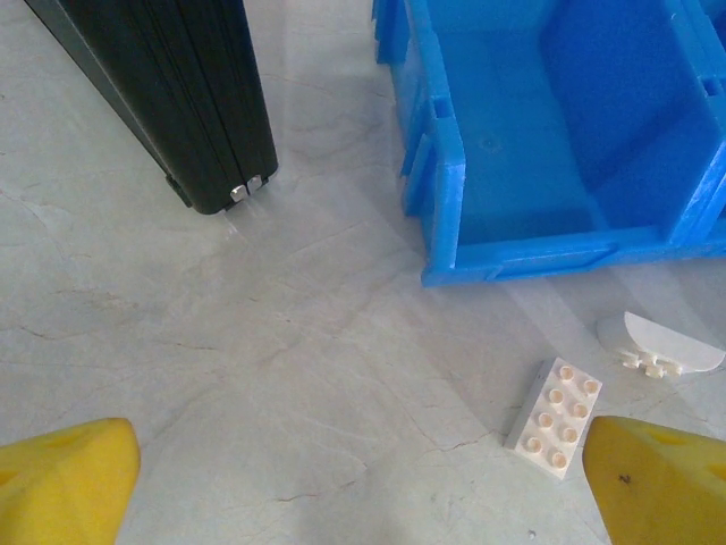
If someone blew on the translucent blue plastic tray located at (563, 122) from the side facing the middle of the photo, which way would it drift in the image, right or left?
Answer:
right
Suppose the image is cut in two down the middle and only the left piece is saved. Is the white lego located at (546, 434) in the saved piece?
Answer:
no
